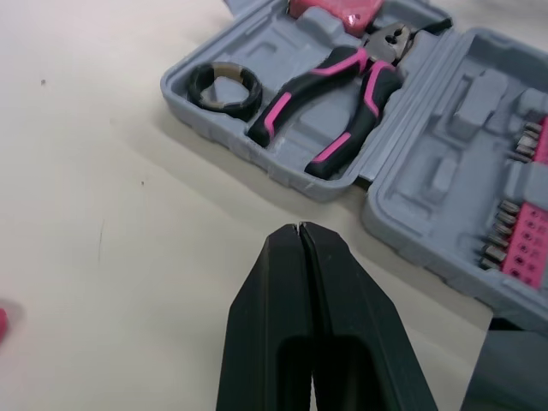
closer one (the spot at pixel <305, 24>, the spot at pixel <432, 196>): spot at pixel <432, 196>
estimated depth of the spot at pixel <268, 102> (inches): 7.7
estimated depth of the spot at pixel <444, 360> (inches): 5.4
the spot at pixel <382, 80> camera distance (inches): 8.0
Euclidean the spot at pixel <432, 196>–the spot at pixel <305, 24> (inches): 6.0
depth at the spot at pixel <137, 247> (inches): 6.0
